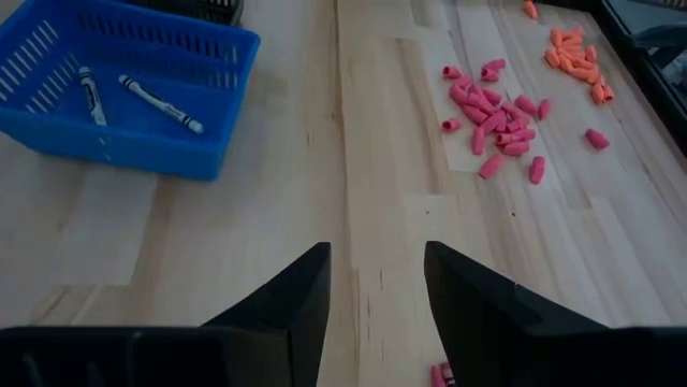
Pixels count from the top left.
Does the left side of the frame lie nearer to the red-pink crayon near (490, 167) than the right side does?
No

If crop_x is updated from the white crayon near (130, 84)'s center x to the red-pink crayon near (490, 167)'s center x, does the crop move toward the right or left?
Right

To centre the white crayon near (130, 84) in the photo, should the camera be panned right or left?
Left

